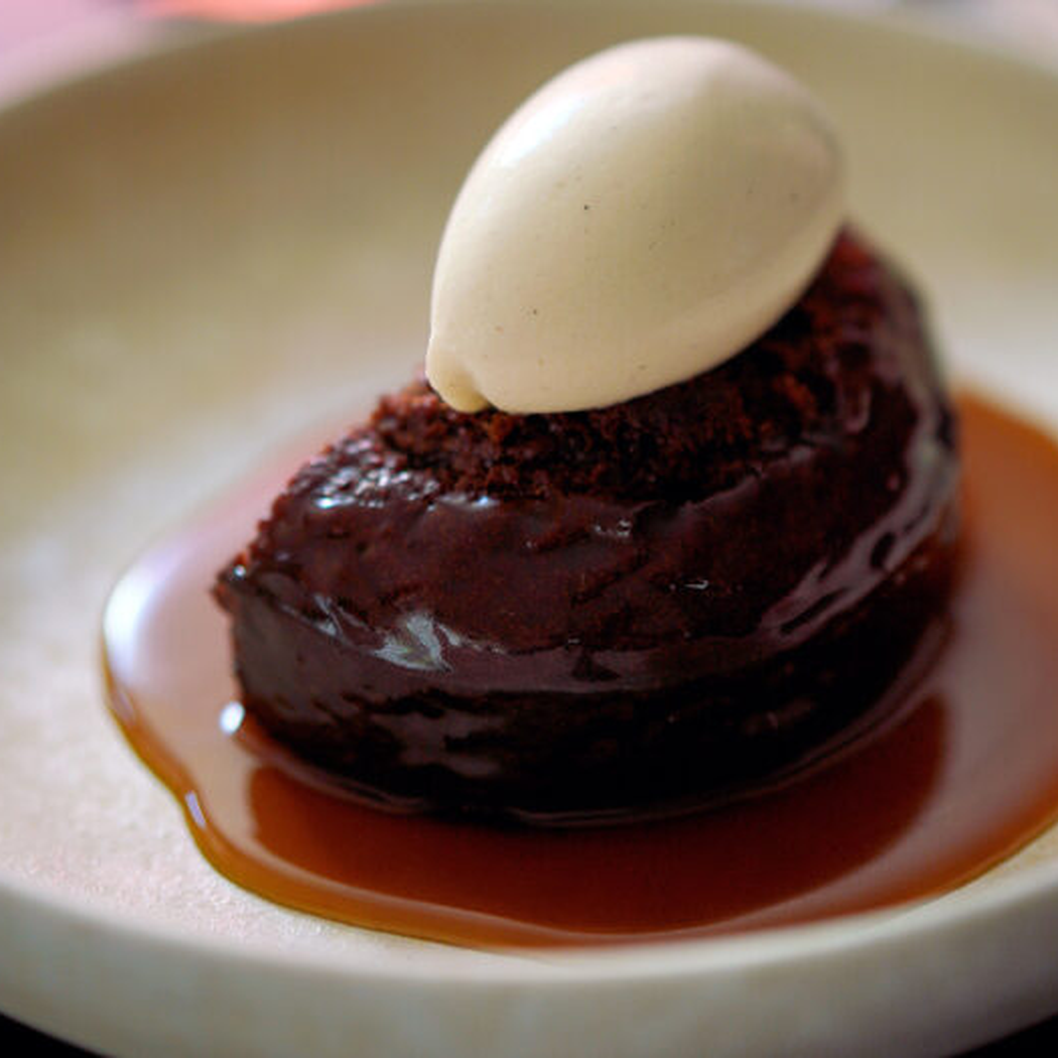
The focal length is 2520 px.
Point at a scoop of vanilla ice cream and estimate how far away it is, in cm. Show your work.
Position in the image: (631, 226)
Edge pixels: (430, 379), (809, 93)
Size in the image = sqrt((809 - 430)^2 + (379 - 93)^2) = 475 px
Physical size: about 5.2 cm
Distance from the camera = focal length * physical size / size in the image = 2520 * 5.2 / 475 = 27.6 cm
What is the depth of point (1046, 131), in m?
0.371
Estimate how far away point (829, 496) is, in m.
0.280
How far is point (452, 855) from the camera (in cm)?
27.5
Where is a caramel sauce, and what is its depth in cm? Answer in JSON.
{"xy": [710, 865], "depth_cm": 27.3}
